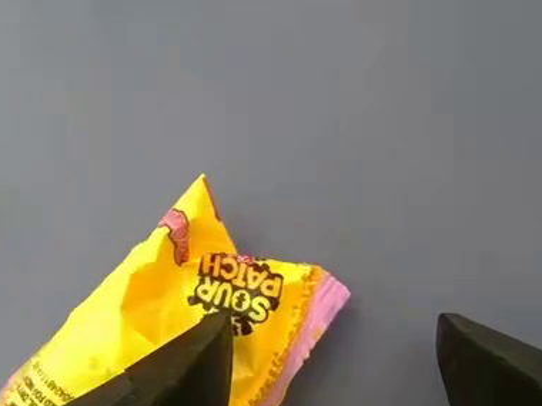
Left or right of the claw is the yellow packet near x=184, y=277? Relative to my fingers, the yellow packet near x=184, y=277 is on my left.
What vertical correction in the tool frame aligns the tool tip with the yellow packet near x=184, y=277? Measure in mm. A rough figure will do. In the wrist view, the vertical jog that puts the tool tip in line with the yellow packet near x=184, y=277 is 14 mm up.
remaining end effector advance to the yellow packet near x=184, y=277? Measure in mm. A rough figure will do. In the pointing direction, the distance still to close between the jaws and the yellow packet near x=184, y=277 is 7 mm.
